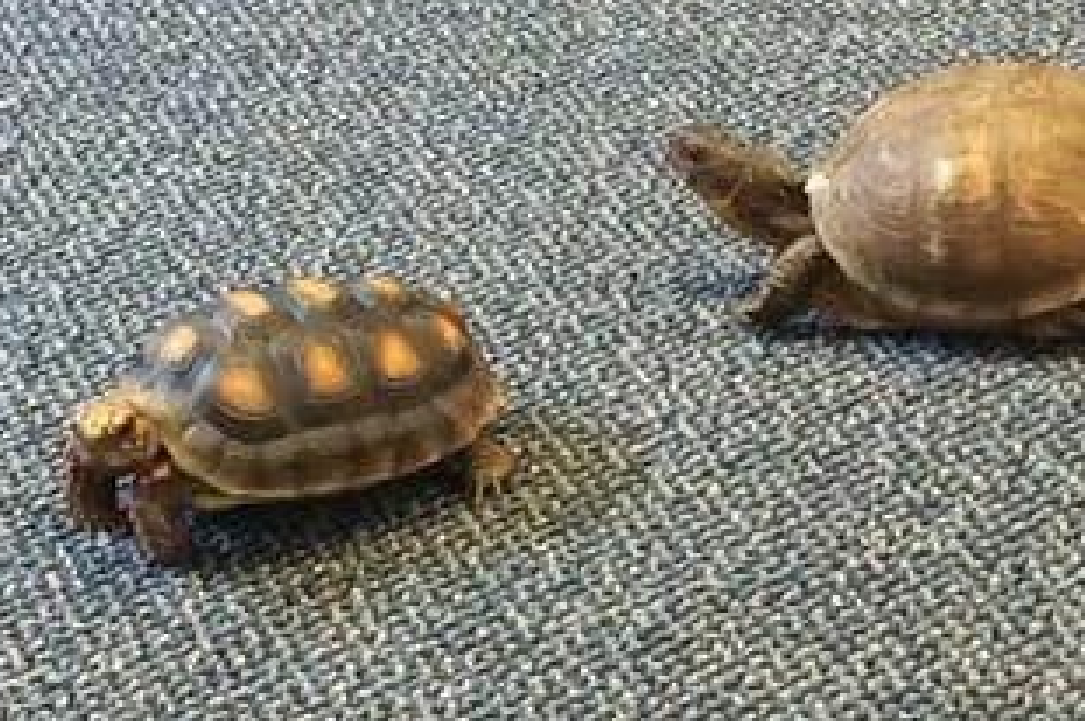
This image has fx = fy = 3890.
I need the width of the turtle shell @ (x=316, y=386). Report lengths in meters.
0.073 meters
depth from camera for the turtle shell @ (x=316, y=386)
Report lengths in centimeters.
132.4 centimeters
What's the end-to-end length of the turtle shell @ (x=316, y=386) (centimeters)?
12.3 centimeters
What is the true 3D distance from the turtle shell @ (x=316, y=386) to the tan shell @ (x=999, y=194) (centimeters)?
25.2 centimeters
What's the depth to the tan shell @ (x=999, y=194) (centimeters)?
138.2 centimeters
